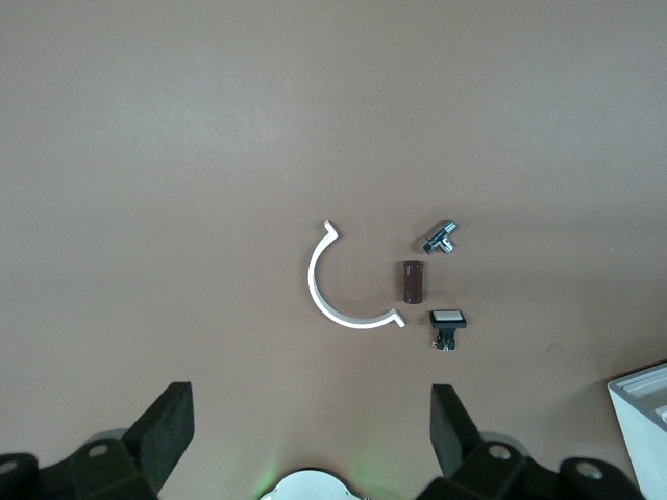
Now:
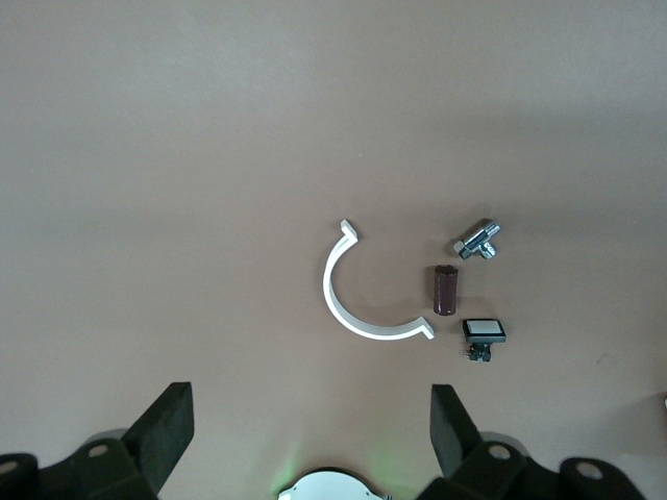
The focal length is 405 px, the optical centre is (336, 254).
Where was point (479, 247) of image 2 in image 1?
[440, 242]
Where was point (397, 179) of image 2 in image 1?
[371, 186]
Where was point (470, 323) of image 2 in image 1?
[436, 313]
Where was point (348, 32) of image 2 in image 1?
[331, 70]
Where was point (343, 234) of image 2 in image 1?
[326, 233]
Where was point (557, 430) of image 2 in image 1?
[519, 419]
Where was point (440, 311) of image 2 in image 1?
[409, 301]
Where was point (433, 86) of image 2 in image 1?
[397, 112]
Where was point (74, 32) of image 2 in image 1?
[112, 64]
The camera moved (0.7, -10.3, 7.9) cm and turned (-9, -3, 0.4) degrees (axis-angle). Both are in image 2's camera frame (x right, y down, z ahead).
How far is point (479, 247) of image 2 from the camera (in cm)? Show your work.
Same point in image 1: (440, 242)
Lens distortion: small
With the camera's turn undone = (440, 242) rotated by (9, 3, -0.4) degrees = (465, 176)
Shift in y = 176 - 247 = -71 px
Pixels from centre = 176 - 254 = -78 px
Depth = (focal length × move down - pixels from centre × move ahead) / shift = (405 × (-10.3) - (-78) × 7.9) / (-71) = (-4171.5 - (-616.2)) / (-71) = -3555.3 / (-71) = 50.1 cm
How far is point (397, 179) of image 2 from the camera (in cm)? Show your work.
Same point in image 1: (371, 186)
Lens distortion: small
With the camera's turn undone = (371, 186) rotated by (9, 3, -0.4) degrees = (394, 117)
Shift in y = 117 - 179 = -62 px
Pixels from centre = 117 - 254 = -137 px
Depth = (focal length × move down - pixels from centre × move ahead) / shift = (405 × (-10.3) - (-137) × 7.9) / (-62) = (-4171.5 - (-1082.3)) / (-62) = -3089.2 / (-62) = 49.8 cm
